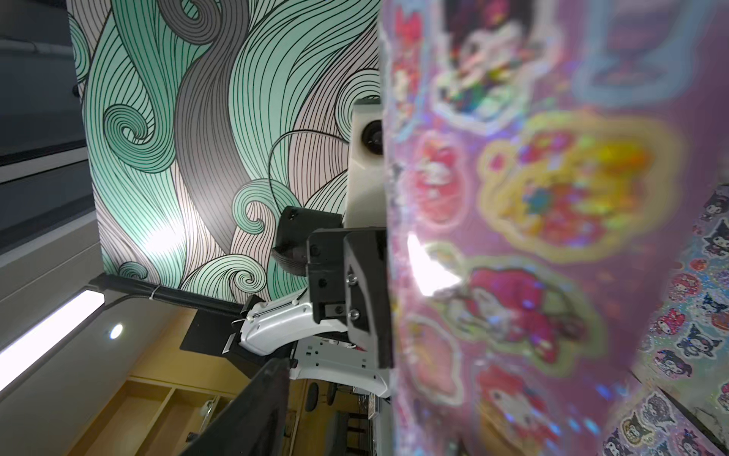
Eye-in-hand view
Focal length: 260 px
Prompt: Depth estimate for point (279, 278), please.
Response: 31.8 in

Prompt: Compared with point (360, 37), is point (202, 248) farther from the camera? Yes or no?
Response: yes

Prompt: Point (336, 184): more than 40 in from the lens or not? Yes or no?
Response: no

Prompt: Work out how far point (101, 142) is from the camera's viewpoint.
Response: 24.2 in

Prompt: Point (102, 16) closer than point (229, 271)? Yes or no?
Response: yes

